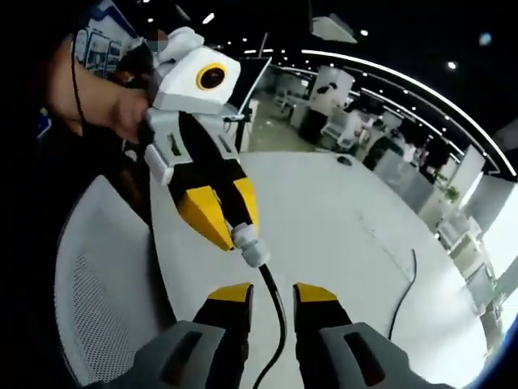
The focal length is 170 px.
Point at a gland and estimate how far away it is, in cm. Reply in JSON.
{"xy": [252, 245], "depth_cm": 12.1}
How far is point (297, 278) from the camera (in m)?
0.317
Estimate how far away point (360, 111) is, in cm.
275.3
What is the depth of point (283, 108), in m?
4.343
